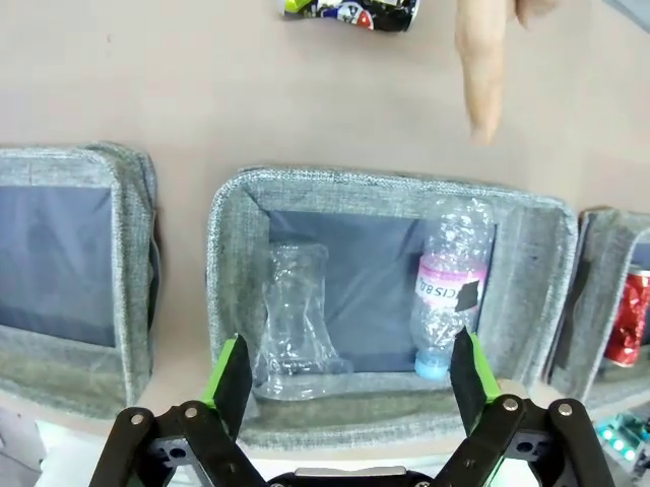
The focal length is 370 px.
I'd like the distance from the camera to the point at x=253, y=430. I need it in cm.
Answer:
28.0 centimeters
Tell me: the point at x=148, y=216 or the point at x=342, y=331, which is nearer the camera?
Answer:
the point at x=148, y=216
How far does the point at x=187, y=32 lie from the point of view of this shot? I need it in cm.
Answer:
26.3 centimeters
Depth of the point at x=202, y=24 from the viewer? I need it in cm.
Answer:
26.3 centimeters
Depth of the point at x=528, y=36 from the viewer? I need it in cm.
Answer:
29.7 centimeters
